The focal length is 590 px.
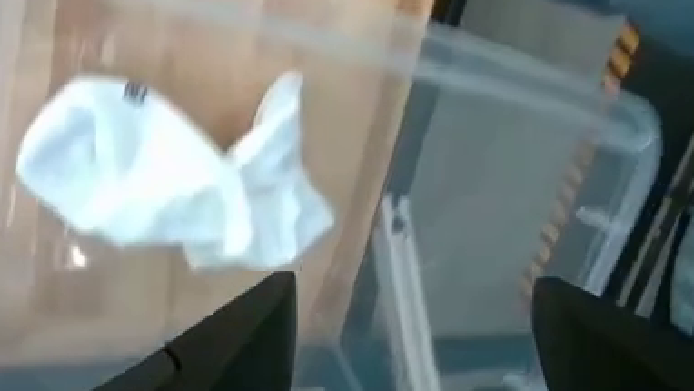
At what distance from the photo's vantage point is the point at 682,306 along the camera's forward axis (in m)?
1.67

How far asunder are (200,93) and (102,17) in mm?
57

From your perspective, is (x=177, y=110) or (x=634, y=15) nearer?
(x=177, y=110)

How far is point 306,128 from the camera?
333mm

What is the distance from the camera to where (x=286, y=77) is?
1.034ft

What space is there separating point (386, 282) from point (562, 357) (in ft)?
0.91

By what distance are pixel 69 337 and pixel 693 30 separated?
0.81 meters

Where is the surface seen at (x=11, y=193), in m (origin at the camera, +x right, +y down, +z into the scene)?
(-0.157, -0.001, 0.279)

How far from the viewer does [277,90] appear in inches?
12.39

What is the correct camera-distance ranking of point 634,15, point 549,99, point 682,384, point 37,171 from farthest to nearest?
point 634,15, point 37,171, point 549,99, point 682,384

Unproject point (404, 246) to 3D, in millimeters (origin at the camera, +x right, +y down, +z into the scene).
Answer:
(36, 32, 366)

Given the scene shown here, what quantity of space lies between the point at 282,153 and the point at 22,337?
0.543ft

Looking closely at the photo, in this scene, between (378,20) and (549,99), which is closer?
(549,99)

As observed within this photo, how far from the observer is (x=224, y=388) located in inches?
2.69

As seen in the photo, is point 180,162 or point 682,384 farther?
point 180,162

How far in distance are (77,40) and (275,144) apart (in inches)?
4.18

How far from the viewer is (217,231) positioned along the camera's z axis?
1.038ft

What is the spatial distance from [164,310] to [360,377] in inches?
4.68

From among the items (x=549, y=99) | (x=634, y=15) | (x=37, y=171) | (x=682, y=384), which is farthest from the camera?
(x=634, y=15)

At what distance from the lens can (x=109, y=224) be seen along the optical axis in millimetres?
296

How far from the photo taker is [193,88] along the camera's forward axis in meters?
0.30

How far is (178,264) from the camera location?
33.2 cm

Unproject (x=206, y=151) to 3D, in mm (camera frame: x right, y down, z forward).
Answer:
(-70, -22, 295)
